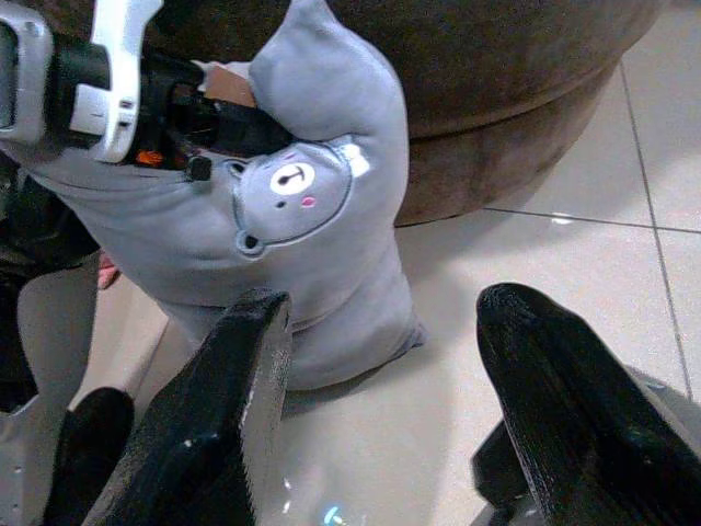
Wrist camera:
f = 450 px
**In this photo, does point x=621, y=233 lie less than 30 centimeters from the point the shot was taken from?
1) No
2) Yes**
1

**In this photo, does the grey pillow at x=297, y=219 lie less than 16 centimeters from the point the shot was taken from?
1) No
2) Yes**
1

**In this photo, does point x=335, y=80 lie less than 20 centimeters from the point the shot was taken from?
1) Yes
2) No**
2

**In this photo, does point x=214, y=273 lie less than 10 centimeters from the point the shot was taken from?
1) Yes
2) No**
2

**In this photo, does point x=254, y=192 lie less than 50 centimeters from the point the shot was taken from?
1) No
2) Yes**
2

